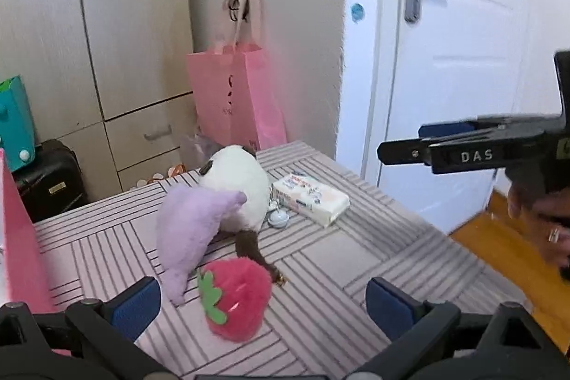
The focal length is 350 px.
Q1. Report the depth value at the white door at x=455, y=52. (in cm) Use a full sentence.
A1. The range from the camera to the white door at x=455, y=52 is 74 cm.

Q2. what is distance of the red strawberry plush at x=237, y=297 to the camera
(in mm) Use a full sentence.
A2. The range from the camera to the red strawberry plush at x=237, y=297 is 237 mm.

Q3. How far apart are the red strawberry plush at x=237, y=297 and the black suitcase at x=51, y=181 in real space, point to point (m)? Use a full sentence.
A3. A string stretched from the red strawberry plush at x=237, y=297 to the black suitcase at x=51, y=181 would measure 0.73 m.

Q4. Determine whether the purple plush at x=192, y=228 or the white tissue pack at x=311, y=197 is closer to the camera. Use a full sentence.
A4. Between the white tissue pack at x=311, y=197 and the purple plush at x=192, y=228, the nearer to the camera turns out to be the purple plush.

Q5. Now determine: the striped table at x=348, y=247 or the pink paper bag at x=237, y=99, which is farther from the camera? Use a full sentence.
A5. For the striped table at x=348, y=247 versus the pink paper bag at x=237, y=99, the deeper object is the pink paper bag.

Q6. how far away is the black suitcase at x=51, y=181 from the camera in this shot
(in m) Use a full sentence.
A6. The range from the camera to the black suitcase at x=51, y=181 is 0.76 m.

